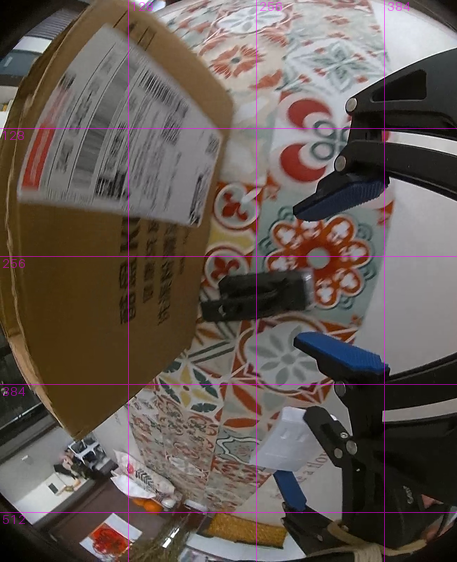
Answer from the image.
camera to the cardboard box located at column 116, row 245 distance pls 3.3 in
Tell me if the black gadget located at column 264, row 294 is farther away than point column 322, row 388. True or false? false
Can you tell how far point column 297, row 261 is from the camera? 6.2 in
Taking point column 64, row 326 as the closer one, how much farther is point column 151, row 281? 2.1 in
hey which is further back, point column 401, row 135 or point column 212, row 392 point column 212, row 392
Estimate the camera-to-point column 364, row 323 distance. 5.9 in
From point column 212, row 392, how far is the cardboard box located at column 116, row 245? 7.7 in
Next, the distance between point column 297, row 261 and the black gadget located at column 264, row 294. 1.7 in
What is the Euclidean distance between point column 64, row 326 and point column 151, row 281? 2.4 in
